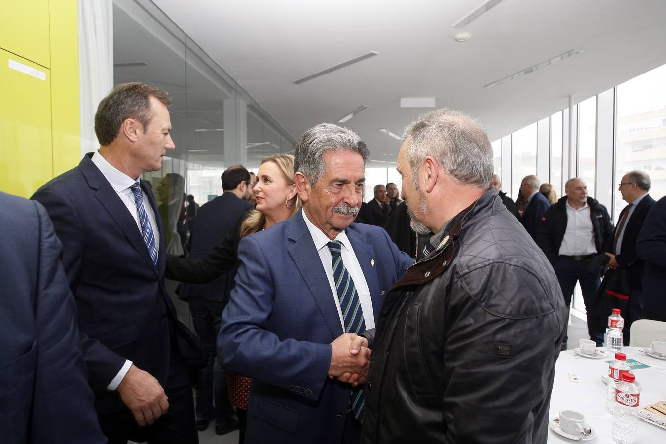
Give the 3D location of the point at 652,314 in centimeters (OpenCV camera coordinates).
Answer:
(252, 73, 316)

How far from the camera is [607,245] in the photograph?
4551mm

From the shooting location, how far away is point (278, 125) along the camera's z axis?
10289 mm

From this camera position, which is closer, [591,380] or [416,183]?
[416,183]

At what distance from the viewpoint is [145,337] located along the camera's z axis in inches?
65.8

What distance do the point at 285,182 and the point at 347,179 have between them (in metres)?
0.93

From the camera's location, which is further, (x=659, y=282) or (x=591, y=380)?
(x=659, y=282)

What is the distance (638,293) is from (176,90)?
522 cm

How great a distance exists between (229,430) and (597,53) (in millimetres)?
6141

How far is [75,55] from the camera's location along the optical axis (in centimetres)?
199

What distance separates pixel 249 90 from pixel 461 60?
3461mm

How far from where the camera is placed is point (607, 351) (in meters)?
2.33

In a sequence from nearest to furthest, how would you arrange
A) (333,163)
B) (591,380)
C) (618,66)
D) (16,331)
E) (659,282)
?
(16,331) < (333,163) < (591,380) < (659,282) < (618,66)

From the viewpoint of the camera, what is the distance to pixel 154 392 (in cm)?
148

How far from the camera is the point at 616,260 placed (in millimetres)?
3959

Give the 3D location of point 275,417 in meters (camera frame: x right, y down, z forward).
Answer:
(-0.20, 0.66, 1.35)

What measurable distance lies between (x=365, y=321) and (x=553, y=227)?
14.4ft

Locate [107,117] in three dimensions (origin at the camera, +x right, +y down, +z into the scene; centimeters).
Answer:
(-97, -45, 172)

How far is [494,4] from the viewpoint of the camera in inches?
149

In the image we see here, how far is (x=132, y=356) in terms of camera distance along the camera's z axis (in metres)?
1.63

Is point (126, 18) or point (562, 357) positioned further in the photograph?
point (126, 18)

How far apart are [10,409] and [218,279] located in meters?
2.52

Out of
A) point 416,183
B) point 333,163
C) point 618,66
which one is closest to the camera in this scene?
point 416,183
